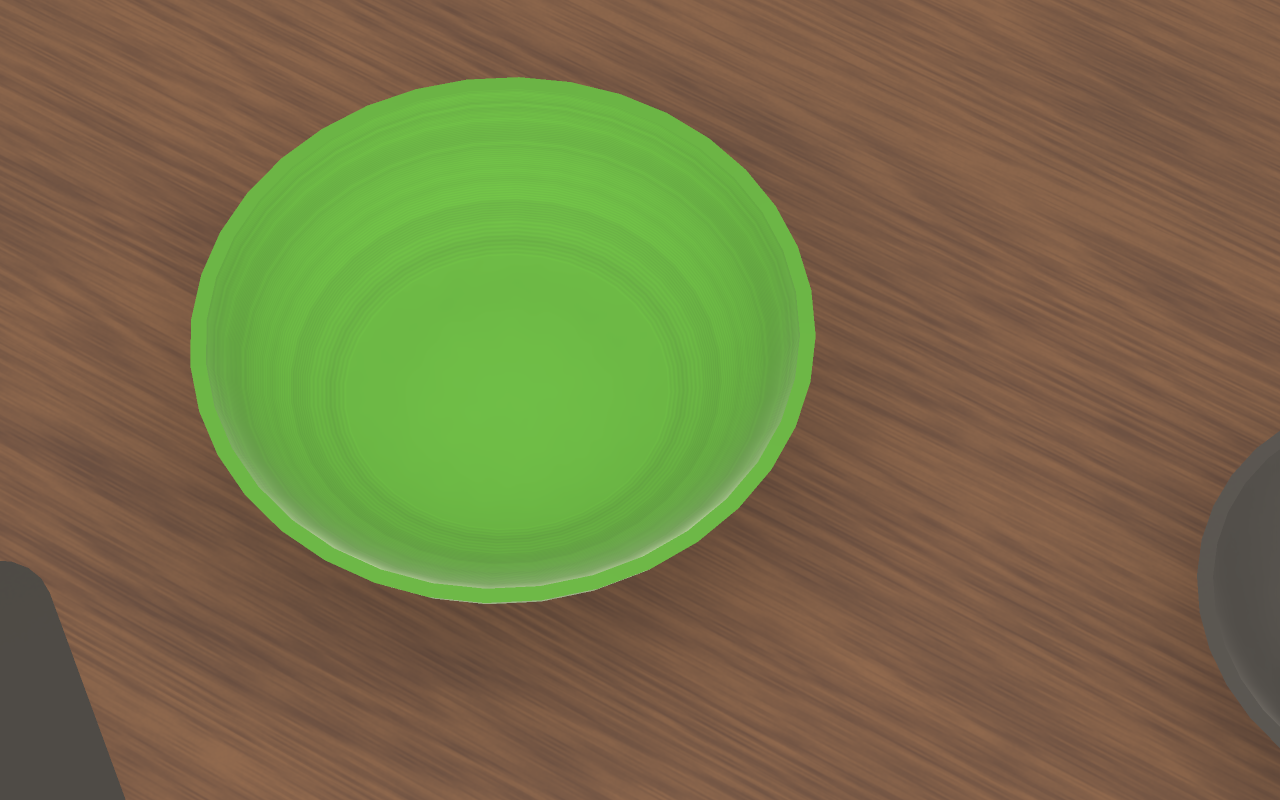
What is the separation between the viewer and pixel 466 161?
2.314 feet

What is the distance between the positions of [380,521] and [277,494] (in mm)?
22

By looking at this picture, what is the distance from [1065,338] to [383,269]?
138mm

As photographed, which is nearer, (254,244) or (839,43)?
(254,244)

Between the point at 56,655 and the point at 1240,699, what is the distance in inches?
8.76

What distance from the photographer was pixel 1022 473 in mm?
682

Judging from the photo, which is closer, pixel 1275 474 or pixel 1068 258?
pixel 1275 474

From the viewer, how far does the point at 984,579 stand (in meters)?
0.67

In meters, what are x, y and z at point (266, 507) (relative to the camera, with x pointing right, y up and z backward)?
(-0.070, -0.020, -0.649)

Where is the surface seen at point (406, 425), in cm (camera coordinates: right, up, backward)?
(-4.6, -0.5, -68.4)

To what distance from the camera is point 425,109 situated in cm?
70.0

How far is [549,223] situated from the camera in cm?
70.7

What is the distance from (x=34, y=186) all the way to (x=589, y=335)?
12.2 centimetres

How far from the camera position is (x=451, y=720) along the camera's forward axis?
0.66m

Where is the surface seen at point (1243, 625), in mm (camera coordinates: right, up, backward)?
(113, -42, -654)

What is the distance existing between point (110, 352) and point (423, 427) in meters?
0.07

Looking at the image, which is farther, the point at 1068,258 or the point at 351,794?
the point at 1068,258

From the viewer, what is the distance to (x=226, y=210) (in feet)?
2.35

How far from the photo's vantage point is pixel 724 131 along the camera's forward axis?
72.6cm

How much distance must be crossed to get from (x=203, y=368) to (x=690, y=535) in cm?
10.0

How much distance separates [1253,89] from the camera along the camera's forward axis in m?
0.73
